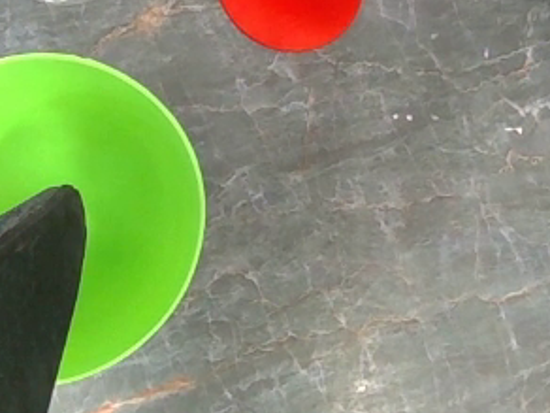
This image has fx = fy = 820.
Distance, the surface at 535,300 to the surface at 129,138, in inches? ~10.2in
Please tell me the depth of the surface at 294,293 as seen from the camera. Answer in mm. It's roughly 388mm from the lens.
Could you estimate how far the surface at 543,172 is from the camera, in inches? Roughly 16.3in from the viewpoint.
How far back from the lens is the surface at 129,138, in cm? 23.0cm from the camera.
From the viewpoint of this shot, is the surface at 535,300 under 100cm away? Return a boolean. True
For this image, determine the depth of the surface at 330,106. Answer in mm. Around 395mm.
